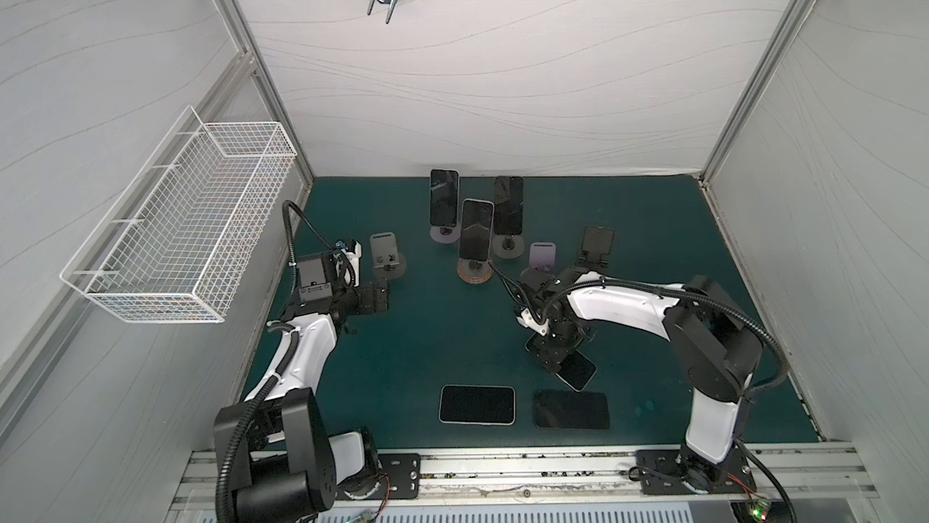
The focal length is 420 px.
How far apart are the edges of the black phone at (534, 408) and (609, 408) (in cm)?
14.9
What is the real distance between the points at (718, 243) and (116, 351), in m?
1.27
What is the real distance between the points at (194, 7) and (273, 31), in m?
0.16
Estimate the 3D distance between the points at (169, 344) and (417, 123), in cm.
70.5
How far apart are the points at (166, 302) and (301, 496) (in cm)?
33.3
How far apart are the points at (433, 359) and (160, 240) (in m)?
0.54
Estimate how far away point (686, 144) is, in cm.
119.9
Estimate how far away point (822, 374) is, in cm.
85.9
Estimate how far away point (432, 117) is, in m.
1.11
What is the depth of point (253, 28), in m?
0.93
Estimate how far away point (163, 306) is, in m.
0.57
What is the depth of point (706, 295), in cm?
51.8
